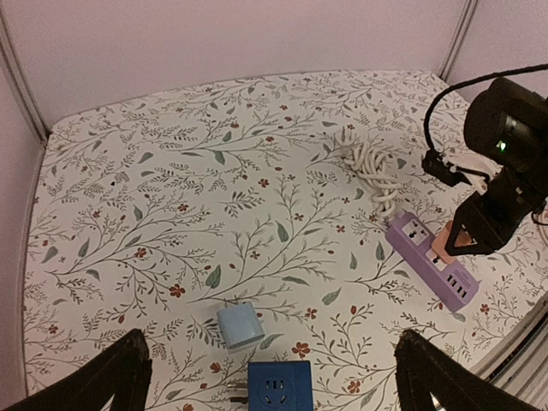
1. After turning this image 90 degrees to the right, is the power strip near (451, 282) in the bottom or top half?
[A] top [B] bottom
B
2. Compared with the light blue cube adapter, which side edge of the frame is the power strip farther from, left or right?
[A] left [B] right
A
